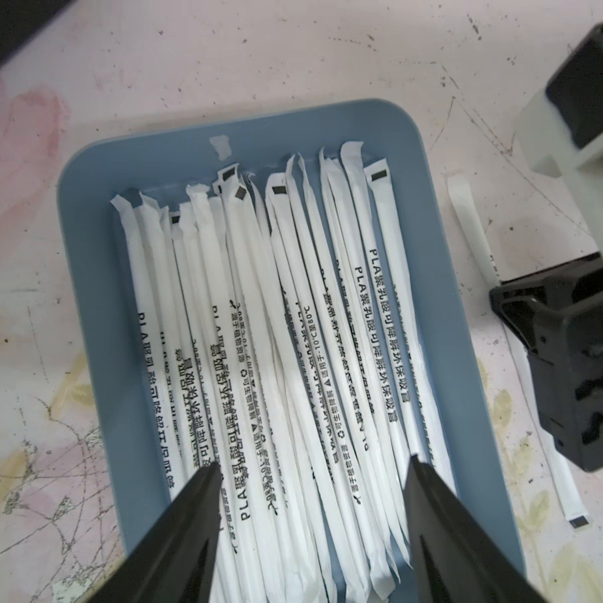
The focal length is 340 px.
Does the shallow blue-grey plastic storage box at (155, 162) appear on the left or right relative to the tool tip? left
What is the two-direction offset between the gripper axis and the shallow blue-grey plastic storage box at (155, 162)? 8.6 cm to the left and 6.6 cm up
